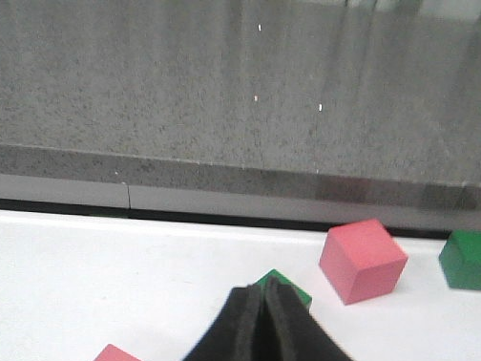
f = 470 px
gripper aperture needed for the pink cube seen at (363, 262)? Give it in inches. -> 3.4 inches
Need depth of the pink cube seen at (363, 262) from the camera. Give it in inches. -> 18.2 inches
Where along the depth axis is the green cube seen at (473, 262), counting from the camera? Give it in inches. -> 19.6 inches
